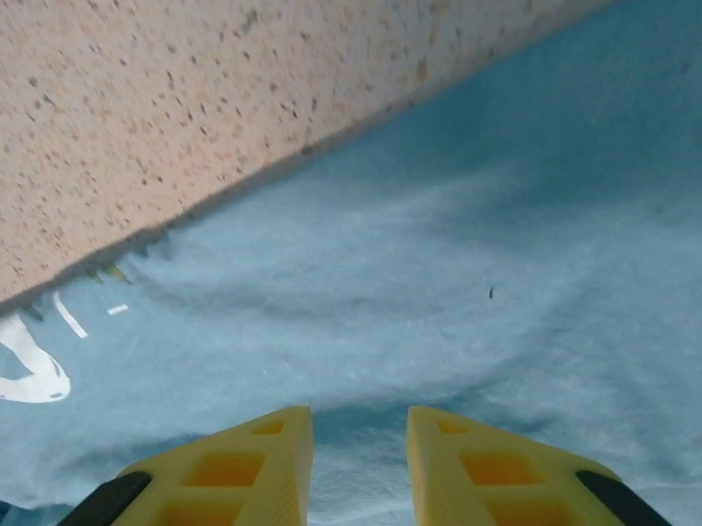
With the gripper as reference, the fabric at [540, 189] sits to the right.
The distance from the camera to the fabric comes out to 11.9 cm.
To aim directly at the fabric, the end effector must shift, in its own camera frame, up.
